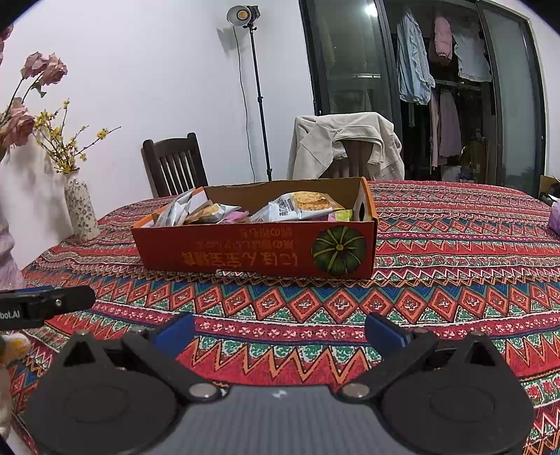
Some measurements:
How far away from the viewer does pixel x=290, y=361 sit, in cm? 19.4cm, roughly.
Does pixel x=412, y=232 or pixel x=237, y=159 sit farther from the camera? pixel x=237, y=159
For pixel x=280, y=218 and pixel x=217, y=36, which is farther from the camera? It would be pixel x=217, y=36.
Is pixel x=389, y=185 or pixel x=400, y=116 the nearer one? That would be pixel x=389, y=185.
